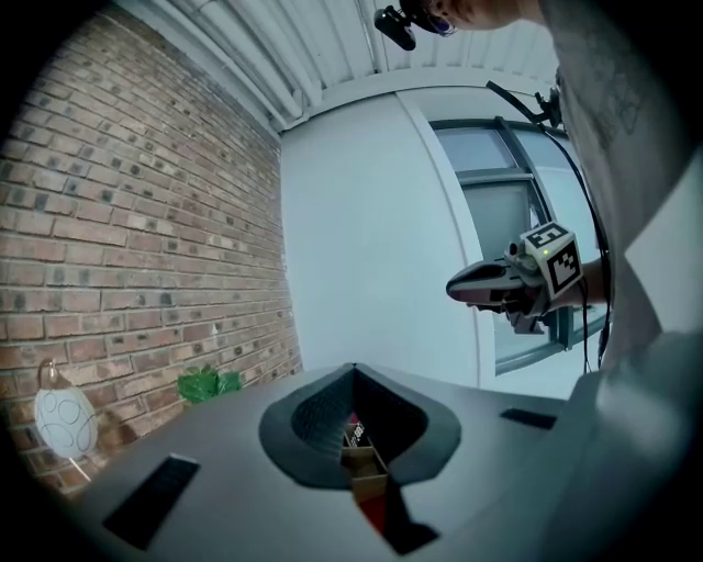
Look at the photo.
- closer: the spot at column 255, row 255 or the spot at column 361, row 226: the spot at column 255, row 255
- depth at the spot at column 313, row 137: 1076 mm
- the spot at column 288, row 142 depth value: 1143 mm
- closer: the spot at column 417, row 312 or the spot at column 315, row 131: the spot at column 417, row 312
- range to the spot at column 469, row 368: 754 mm
